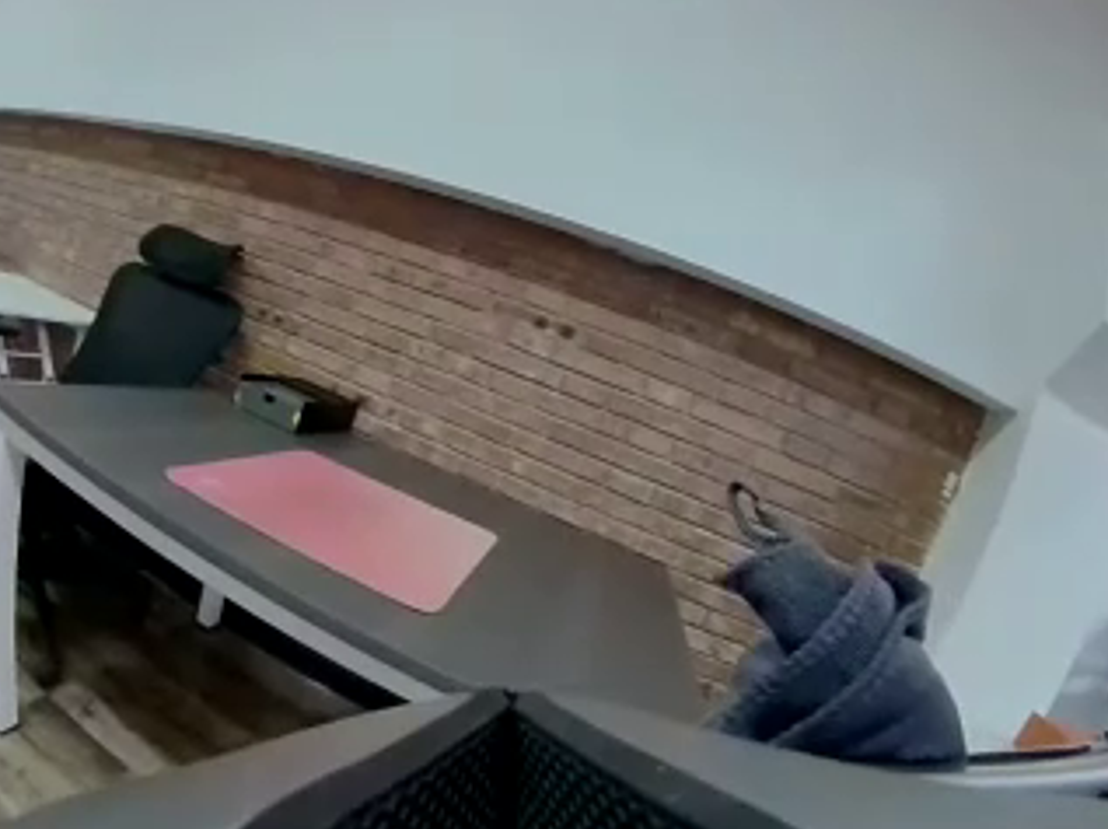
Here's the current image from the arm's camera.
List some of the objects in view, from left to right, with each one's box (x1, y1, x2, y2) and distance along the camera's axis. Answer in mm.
pink desk mat: [164, 451, 496, 612], 777 mm
black box: [234, 374, 360, 434], 1159 mm

